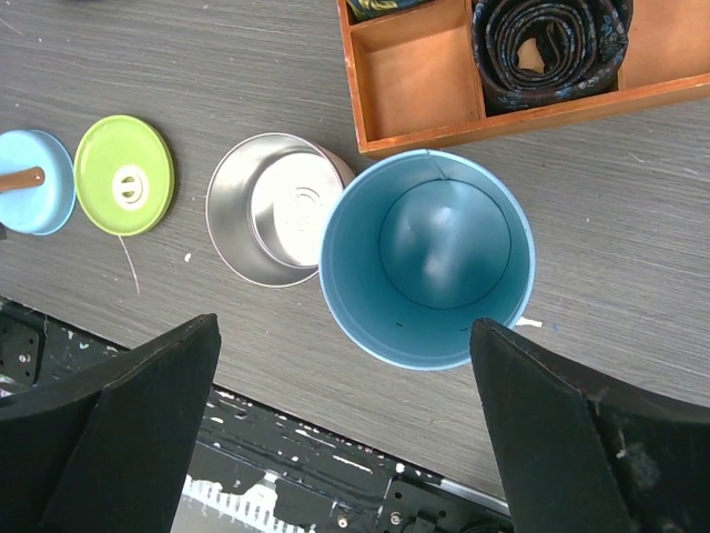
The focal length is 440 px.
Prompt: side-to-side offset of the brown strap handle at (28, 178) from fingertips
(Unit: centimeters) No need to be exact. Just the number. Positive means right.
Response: -32

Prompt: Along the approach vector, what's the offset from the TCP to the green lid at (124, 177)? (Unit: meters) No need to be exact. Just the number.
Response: 0.26

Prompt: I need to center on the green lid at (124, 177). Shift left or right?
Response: left

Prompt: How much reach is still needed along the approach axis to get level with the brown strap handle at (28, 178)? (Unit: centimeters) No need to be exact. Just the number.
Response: 27

